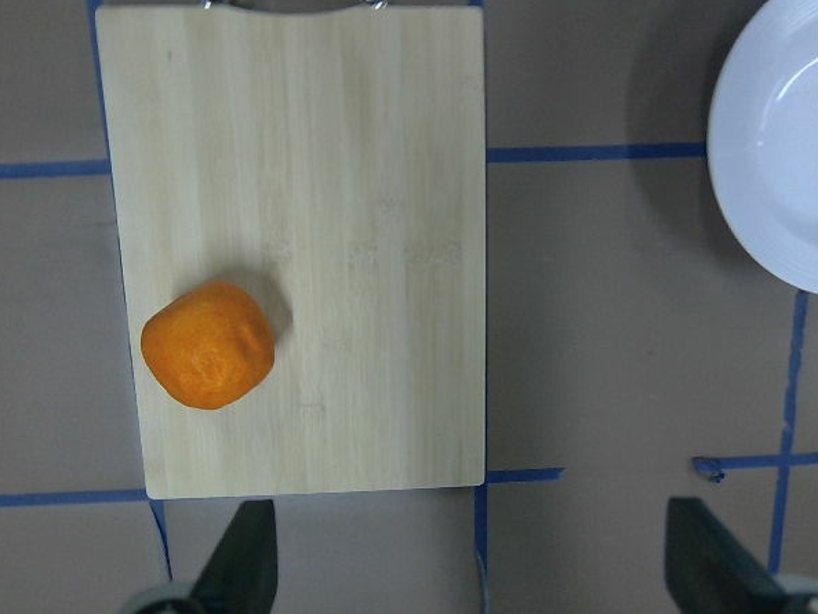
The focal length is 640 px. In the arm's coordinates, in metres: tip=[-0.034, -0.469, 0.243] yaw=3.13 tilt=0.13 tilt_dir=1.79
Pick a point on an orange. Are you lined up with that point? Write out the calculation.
Orange: at (208, 344)
Spot straight below the gripper: (427, 287)
Error right in the picture: about -0.117 m
Error up in the picture: about -0.013 m
Picture right, in the arm's axes = (cos(yaw), sin(yaw)) = (cos(3.13), sin(3.13)) = (-1.000, 0.012)
Picture up, in the arm's axes = (-sin(yaw), cos(yaw)) = (-0.012, -1.000)
Move = error right * picture right + error up * picture up = -0.117 * (-1.000, 0.012) + (-0.013) * (-0.012, -1.000) = (0.117, 0.012) m
Target = tip + move = (-0.034, -0.469) + (0.117, 0.012) = (0.083, -0.457) m
Distance to move = sqrt(0.117^2 + 0.012^2) = 0.118 m
Lined up (within 0.02 m)? 0.118 >= 0.02, so no
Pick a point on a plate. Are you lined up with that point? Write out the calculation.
Plate: at (781, 111)
Spot straight below the gripper: (427, 287)
Error right in the picture: about 0.217 m
Error up in the picture: about 0.102 m
Picture right, in the arm's axes = (cos(yaw), sin(yaw)) = (cos(3.13), sin(3.13)) = (-1.000, 0.012)
Picture up, in the arm's axes = (-sin(yaw), cos(yaw)) = (-0.012, -1.000)
Move = error right * picture right + error up * picture up = 0.217 * (-1.000, 0.012) + 0.102 * (-0.012, -1.000) = (-0.218, -0.099) m
Target = tip + move = (-0.034, -0.469) + (-0.218, -0.099) = (-0.252, -0.568) m
Distance to move = sqrt((-0.218)^2 + (-0.099)^2) = 0.239 m
Lined up (within 0.02 m)? 0.239 >= 0.02, so no
